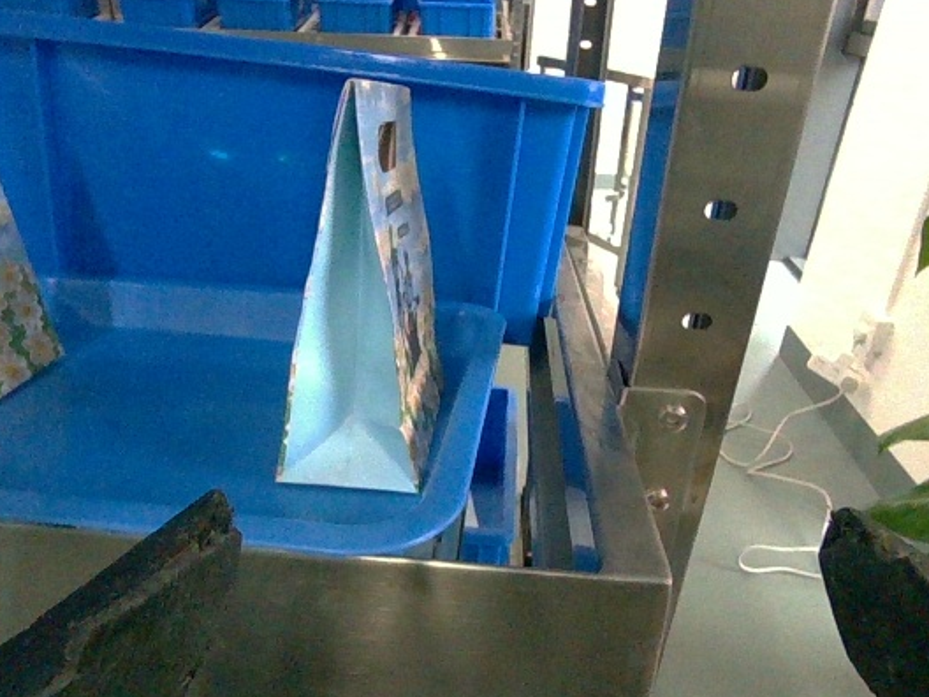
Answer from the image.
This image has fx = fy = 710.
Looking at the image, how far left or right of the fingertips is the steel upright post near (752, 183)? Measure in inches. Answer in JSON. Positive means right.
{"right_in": 4.2}
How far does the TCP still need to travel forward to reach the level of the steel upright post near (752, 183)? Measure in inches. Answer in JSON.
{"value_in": 8.4}
